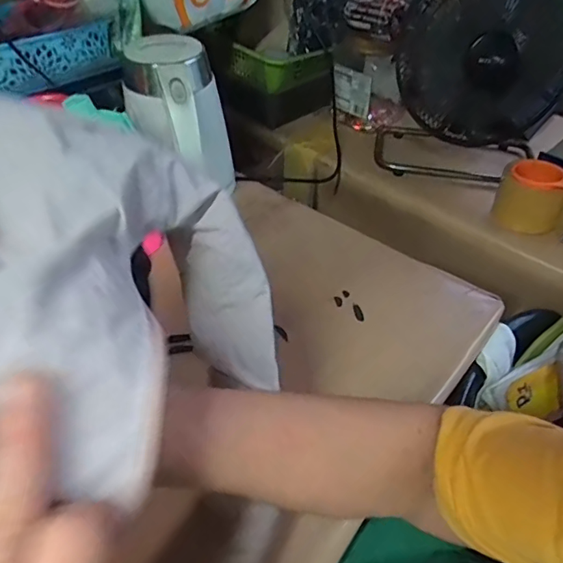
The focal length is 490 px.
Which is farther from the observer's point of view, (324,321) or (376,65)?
(376,65)

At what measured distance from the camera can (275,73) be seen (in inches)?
35.91

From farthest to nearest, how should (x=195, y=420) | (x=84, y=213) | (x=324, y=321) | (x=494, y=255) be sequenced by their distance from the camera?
1. (x=494, y=255)
2. (x=324, y=321)
3. (x=195, y=420)
4. (x=84, y=213)

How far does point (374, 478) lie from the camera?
0.288 m

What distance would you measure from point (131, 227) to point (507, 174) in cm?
67.1

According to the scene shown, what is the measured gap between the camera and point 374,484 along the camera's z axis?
11.38 inches

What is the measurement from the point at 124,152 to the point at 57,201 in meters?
0.046

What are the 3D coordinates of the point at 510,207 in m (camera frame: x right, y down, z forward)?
(0.373, -0.121, 0.778)

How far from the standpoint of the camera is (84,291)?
20.7cm

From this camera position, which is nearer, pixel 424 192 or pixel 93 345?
pixel 93 345

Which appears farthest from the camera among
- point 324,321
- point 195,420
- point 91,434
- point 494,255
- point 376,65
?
point 376,65

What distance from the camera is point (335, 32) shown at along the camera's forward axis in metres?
0.987

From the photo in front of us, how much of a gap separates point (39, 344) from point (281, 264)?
48.1 centimetres

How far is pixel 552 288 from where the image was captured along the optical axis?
0.732 meters

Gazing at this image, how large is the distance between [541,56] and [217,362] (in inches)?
30.58

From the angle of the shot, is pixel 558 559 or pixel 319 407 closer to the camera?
pixel 558 559

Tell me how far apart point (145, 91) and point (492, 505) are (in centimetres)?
63.1

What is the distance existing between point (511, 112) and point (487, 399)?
1.775ft

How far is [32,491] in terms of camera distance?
170 millimetres

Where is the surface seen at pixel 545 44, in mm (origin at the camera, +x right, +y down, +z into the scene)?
(416, -374, 753)

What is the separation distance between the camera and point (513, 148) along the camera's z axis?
36.31 inches

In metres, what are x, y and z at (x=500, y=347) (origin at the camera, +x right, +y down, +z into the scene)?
(0.296, 0.089, 0.643)

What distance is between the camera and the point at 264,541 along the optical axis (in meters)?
0.338
